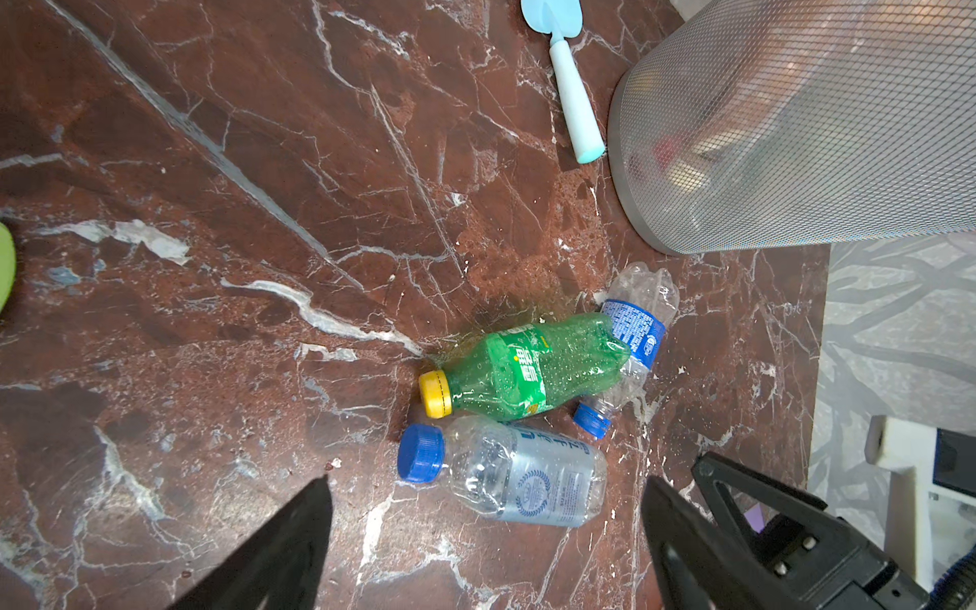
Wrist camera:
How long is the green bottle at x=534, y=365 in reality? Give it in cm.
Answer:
15.6 cm
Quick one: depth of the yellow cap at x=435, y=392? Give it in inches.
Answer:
8.9 in
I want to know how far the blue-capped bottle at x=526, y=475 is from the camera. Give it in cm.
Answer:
22.9 cm
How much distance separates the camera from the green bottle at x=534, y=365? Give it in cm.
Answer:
23.5 cm
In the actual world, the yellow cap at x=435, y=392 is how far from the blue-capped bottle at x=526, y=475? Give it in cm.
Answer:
8.0 cm
